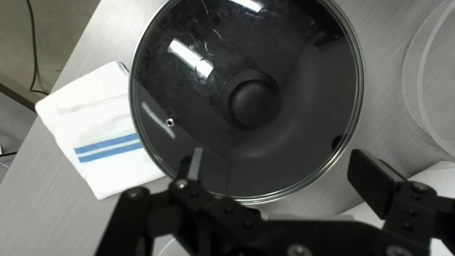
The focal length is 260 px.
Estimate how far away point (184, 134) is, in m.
0.293
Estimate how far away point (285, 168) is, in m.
0.321
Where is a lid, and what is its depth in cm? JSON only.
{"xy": [247, 81], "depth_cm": 23.0}
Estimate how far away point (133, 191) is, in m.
0.106
